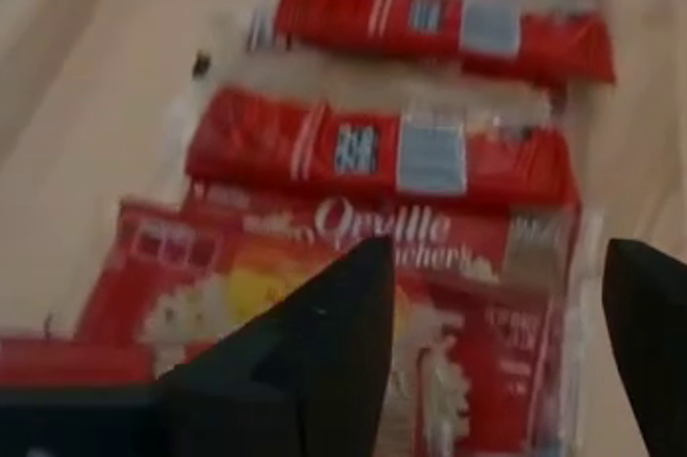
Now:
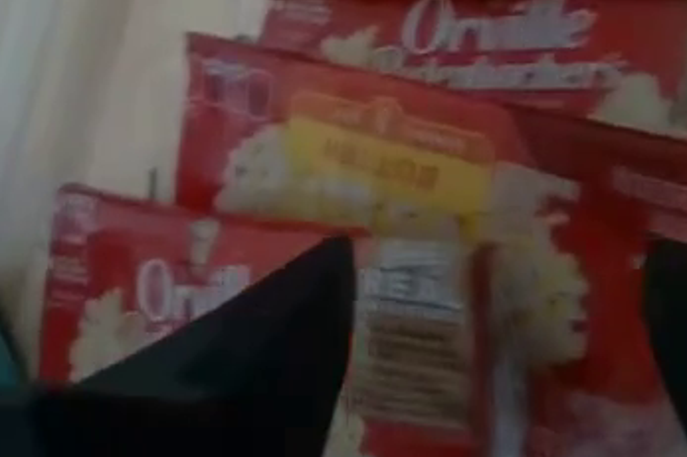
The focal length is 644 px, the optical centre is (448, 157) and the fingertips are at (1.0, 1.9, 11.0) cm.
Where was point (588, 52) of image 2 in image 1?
[448, 243]
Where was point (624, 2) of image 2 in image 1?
[467, 216]
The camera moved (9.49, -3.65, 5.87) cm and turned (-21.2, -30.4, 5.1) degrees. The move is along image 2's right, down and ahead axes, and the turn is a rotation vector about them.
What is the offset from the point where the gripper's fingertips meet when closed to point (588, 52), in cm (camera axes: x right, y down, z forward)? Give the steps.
Same point in image 1: (448, 243)
Lens distortion: small
Without the rotation = (448, 243) rotated by (21.2, 30.4, -5.1) degrees = (832, -29)
Disparity in x = 832 − 588 = 244 px
Pixels from centre = 832 − 448 = 384 px
Depth = (focal length × move right − pixels from centre × move ahead) / disparity = (644 × 9.49 − 384 × 5.87) / 244 = (6111.56 − 2254.08) / 244 = 3857.48 / 244 = 15.8 cm
Right of the camera = (x − centre x) × depth / focal length = (588 − 448) × 15.8 / 644 = 3.4 cm
Down from the camera = (y − centre y) × depth / focal length = (52 − 157) × 15.8 / 644 = -2.6 cm
Offset = (right, down, depth) − fingertips = (3.4, -2.6, 15.8) − (1.0, 1.9, 11.0) = (2.4, -4.5, 4.8) cm
Between the fingers? no
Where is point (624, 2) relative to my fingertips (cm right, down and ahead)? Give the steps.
Same point in image 1: (467, 216)
Lens distortion: small
Without the rotation = (467, 216) rotated by (21.2, 30.4, -5.1) degrees = (860, -66)
Disparity in x = 860 − 624 = 236 px
Pixels from centre = 860 − 448 = 412 px
Depth = (focal length × move right − pixels from centre × move ahead) / disparity = (644 × 9.49 − 412 × 5.87) / 236 = (6111.56 − 2418.44) / 236 = 3693.12 / 236 = 15.6 cm
Right of the camera = (x − centre x) × depth / focal length = (624 − 448) × 15.6 / 644 = 4.3 cm
Down from the camera = (y − centre y) × depth / focal length = (2 − 157) × 15.6 / 644 = -3.8 cm
Offset = (right, down, depth) − fingertips = (4.3, -3.8, 15.6) − (1.0, 1.9, 11.0) = (3.3, -5.7, 4.6) cm
Between the fingers? no
